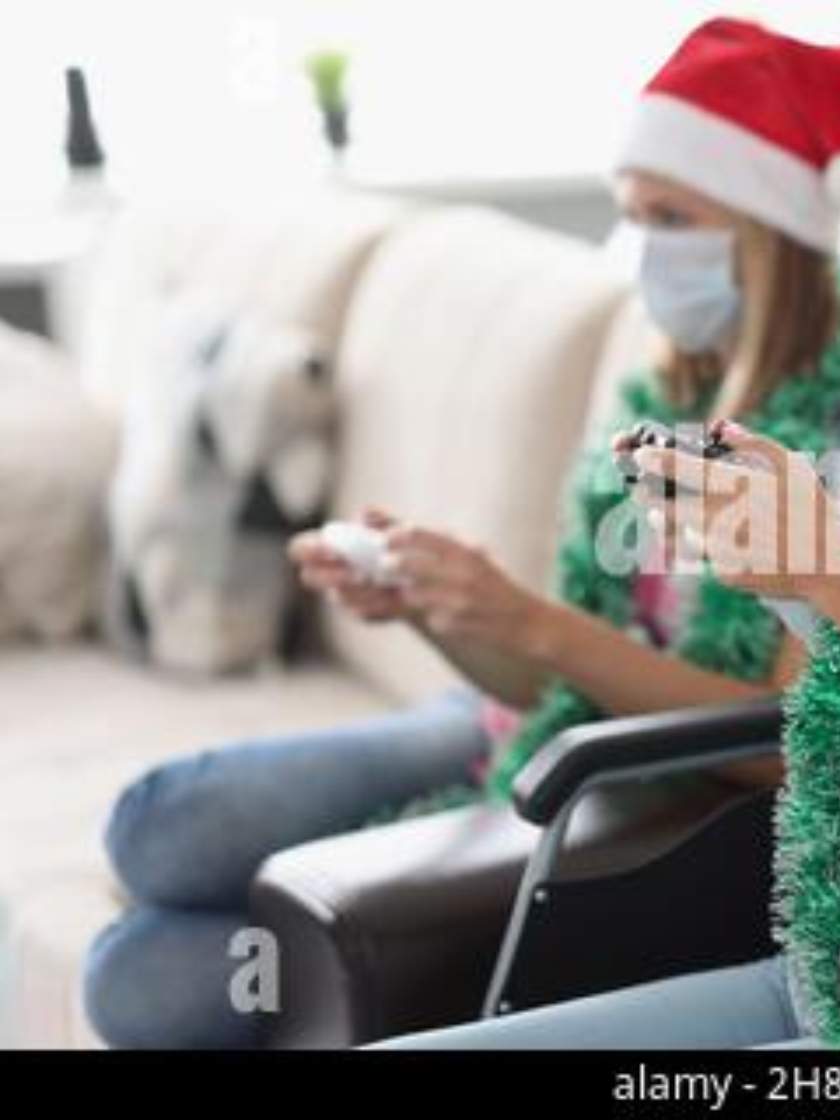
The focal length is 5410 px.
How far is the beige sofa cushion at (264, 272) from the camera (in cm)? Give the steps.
Endpoints: (61, 313), (409, 208)
True size ≈ 43.2 cm
Size in the image = √((409 - 61)² + (313 - 208)²) = 363 px
Distance = focal length · true size / size in the image = 5410 · 43.2 / 363 = 643.8 cm
